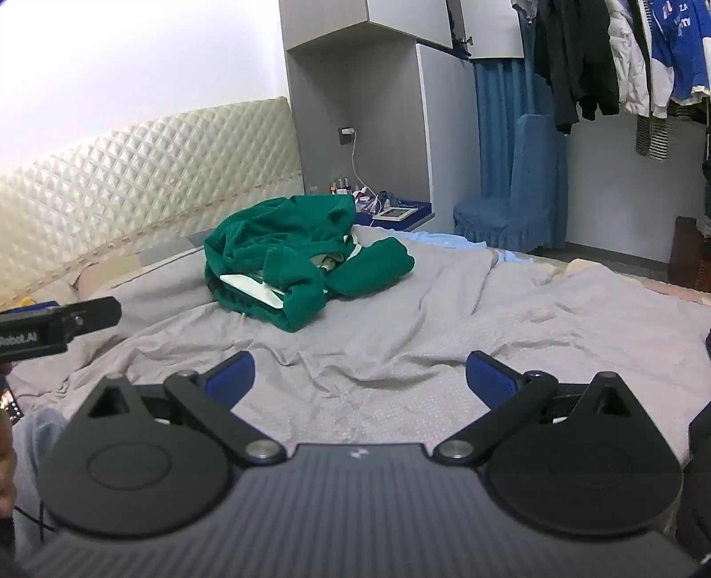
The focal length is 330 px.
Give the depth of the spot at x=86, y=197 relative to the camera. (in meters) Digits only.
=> 0.716
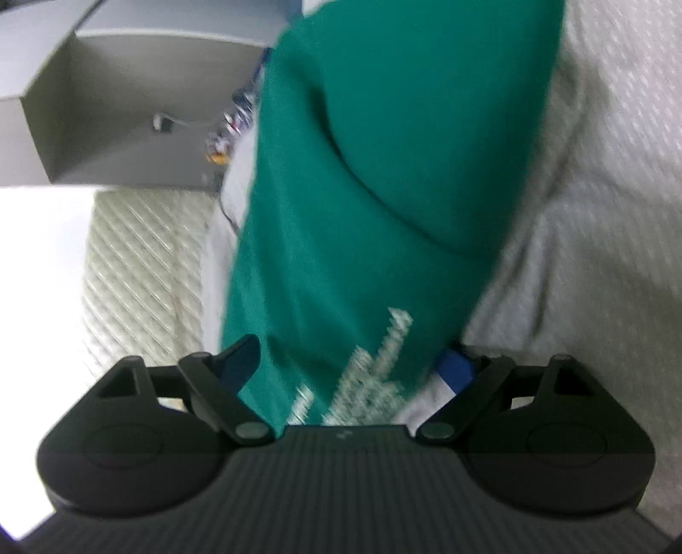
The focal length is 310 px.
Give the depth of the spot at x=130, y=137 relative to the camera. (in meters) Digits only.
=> 1.049
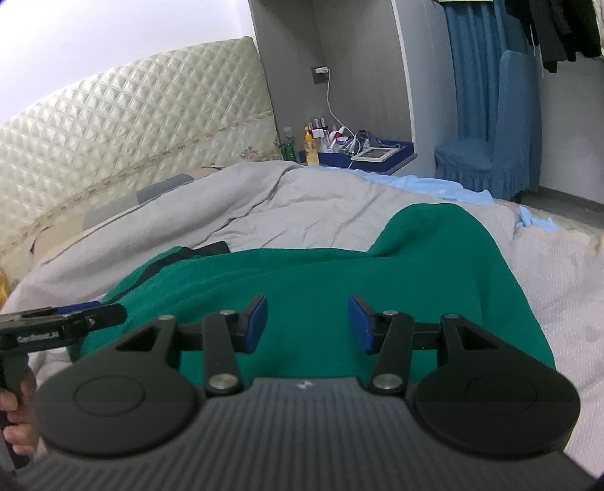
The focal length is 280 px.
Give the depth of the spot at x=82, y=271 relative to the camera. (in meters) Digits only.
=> 0.422
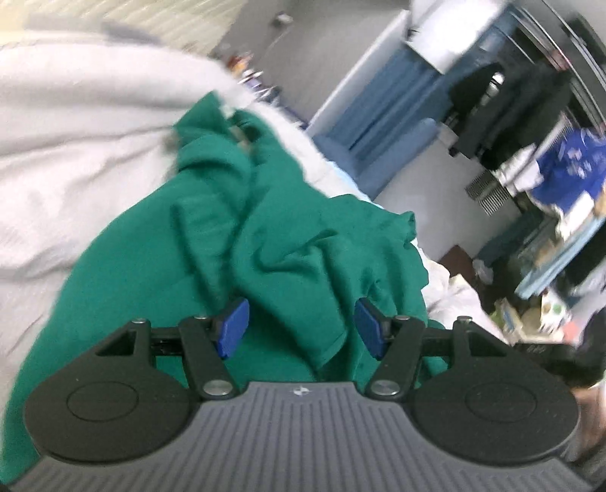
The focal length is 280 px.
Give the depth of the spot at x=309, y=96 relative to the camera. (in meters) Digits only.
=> 1.263
